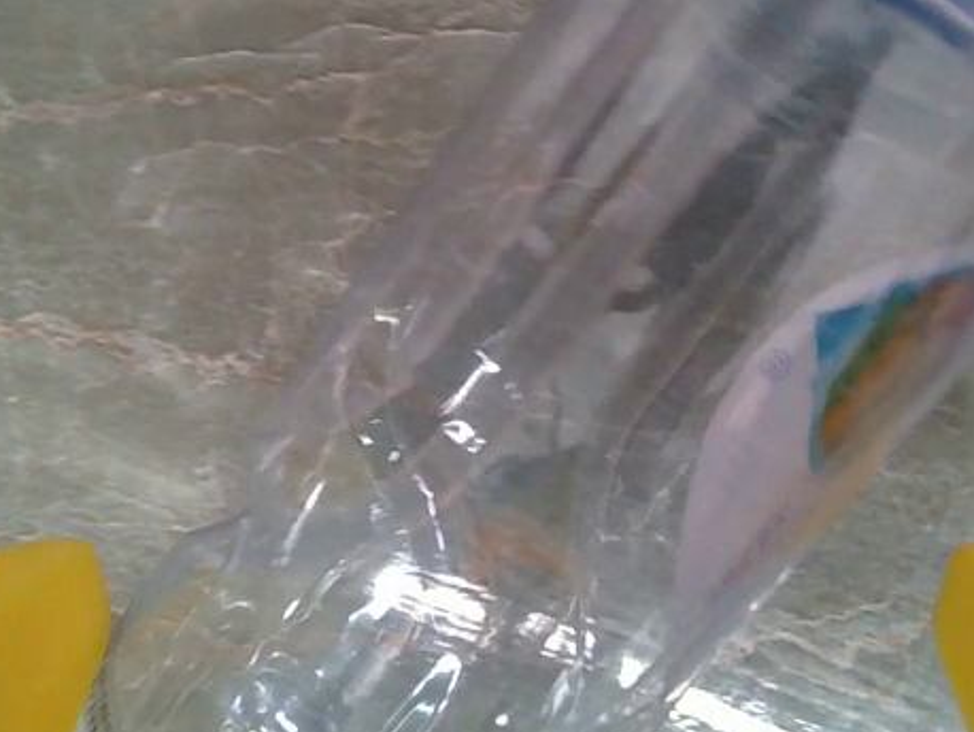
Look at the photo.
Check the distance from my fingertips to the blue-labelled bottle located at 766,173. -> approx. 2.4 inches
